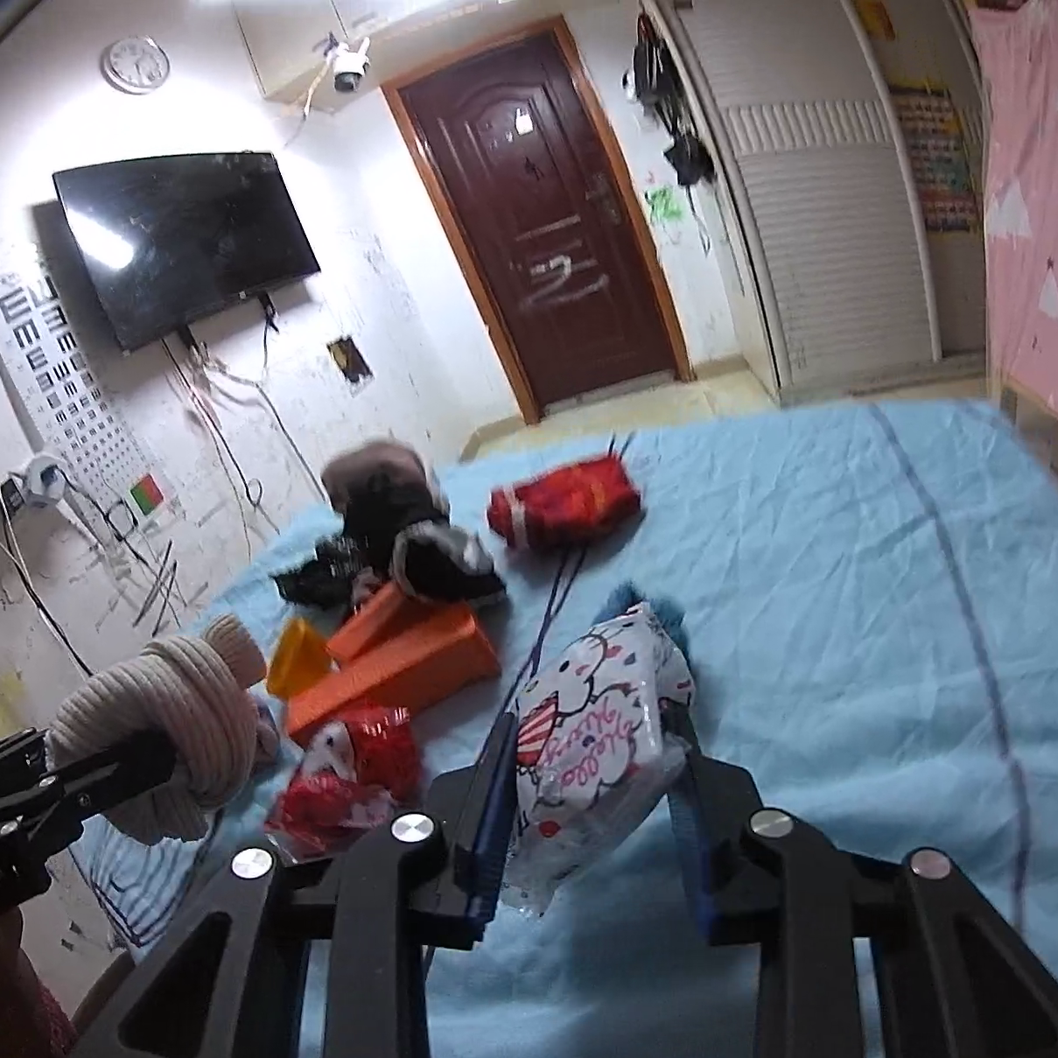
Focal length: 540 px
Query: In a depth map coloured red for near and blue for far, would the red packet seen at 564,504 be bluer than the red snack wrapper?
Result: yes
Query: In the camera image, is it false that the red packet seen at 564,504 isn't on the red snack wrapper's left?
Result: no
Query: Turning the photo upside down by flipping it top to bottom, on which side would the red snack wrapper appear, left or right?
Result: left
